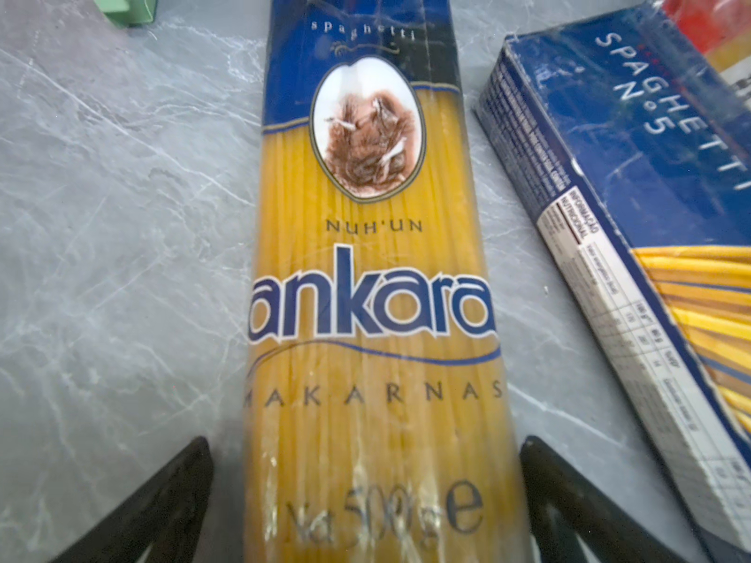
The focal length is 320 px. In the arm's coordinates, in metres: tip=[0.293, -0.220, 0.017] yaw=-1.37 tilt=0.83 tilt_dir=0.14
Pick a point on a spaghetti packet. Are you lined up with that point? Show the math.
Spaghetti packet: pixel (383, 467)
Spot straight below the gripper: (364, 458)
Gap right in the image ≈ 0.003 m
Gap up in the image ≈ 0.000 m
Image right, in the arm's axes = (cos(yaw), sin(yaw)) = (cos(-1.37), sin(-1.37)) = (0.199, -0.980)
Image up, in the arm's axes = (-sin(yaw), cos(yaw)) = (0.980, 0.199)
Move = gap right × image right + gap up × image up = 0.003 × (0.199, -0.980) + 0.000 × (0.980, 0.199) = (0.001, -0.003) m
Target = tip + move = (0.293, -0.220) + (0.001, -0.003) = (0.294, -0.223) m
Distance to move = √(0.001² + (-0.003)²) = 0.003 m
Lined up (within 0.02 m)? 0.003 < 0.02, so yes
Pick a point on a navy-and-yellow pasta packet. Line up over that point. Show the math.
Navy-and-yellow pasta packet: pixel (677, 209)
Spot straight below the gripper: (364, 458)
Gap right in the image ≈ 0.087 m
Gap up in the image ≈ 0.060 m
Image right, in the arm's axes = (cos(yaw), sin(yaw)) = (cos(-1.37), sin(-1.37)) = (0.199, -0.980)
Image up, in the arm's axes = (-sin(yaw), cos(yaw)) = (0.980, 0.199)
Move = gap right × image right + gap up × image up = 0.087 × (0.199, -0.980) + 0.060 × (0.980, 0.199) = (0.076, -0.073) m
Target = tip + move = (0.293, -0.220) + (0.076, -0.073) = (0.369, -0.293) m
Distance to move = √(0.076² + (-0.073)²) = 0.105 m
Lined up already (within 0.02 m)? 0.105 ≥ 0.02, so no
